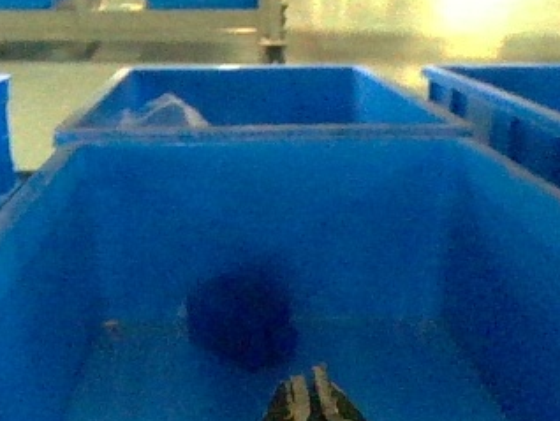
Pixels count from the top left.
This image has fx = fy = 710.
measured depth of pixel (x=178, y=377):
52.3 cm
distance from pixel (x=420, y=321) to pixel (x=155, y=340):
22.2 cm
distance from pixel (x=456, y=231) to pixel (x=103, y=212):
28.3 cm
